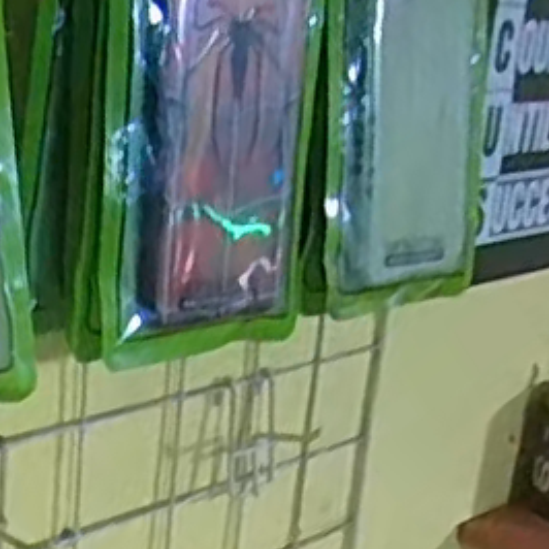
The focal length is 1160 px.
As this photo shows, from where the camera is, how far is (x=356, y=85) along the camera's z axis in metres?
0.502

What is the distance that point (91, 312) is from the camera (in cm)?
43.5

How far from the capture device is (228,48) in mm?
441

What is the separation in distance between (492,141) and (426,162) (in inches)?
8.47

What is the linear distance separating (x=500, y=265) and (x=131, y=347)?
509 mm

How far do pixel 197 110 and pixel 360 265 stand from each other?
0.388 feet

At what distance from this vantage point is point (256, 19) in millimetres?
450

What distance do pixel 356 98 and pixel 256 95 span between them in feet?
0.200

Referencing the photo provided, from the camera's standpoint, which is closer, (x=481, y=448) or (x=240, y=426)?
(x=240, y=426)

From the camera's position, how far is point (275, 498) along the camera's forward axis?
0.658 m

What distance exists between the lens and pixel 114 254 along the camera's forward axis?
16.86 inches

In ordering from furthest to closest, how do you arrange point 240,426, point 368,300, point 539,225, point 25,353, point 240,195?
point 539,225, point 240,426, point 368,300, point 240,195, point 25,353

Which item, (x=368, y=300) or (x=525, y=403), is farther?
(x=525, y=403)

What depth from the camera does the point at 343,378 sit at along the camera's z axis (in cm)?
68.0

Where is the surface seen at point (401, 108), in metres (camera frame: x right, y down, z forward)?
(0.054, -0.071, 0.515)

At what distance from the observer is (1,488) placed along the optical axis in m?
0.489

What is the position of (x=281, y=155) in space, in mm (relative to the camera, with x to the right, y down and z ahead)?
(2, -48, 479)

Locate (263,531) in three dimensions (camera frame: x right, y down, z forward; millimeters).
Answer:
(-6, 147, 659)

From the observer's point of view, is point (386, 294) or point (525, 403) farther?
point (525, 403)

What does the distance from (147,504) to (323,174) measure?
0.194 m

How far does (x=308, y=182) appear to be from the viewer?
49.8 centimetres

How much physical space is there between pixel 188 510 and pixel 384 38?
10.14 inches

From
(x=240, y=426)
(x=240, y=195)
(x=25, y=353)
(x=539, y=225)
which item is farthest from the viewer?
(x=539, y=225)
